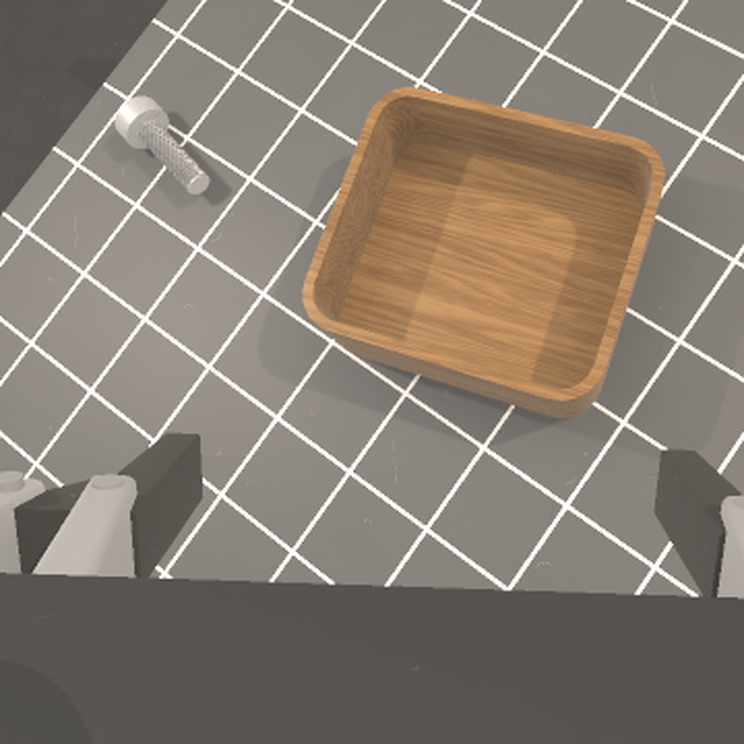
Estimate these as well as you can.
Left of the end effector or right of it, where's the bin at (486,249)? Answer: Right.
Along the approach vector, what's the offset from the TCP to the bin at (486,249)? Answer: 13.4 inches.
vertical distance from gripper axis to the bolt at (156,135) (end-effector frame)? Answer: Up: 2.4 inches.
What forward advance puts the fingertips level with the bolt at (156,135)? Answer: 15.3 inches.
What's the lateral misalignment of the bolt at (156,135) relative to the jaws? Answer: Left: 6.9 inches.
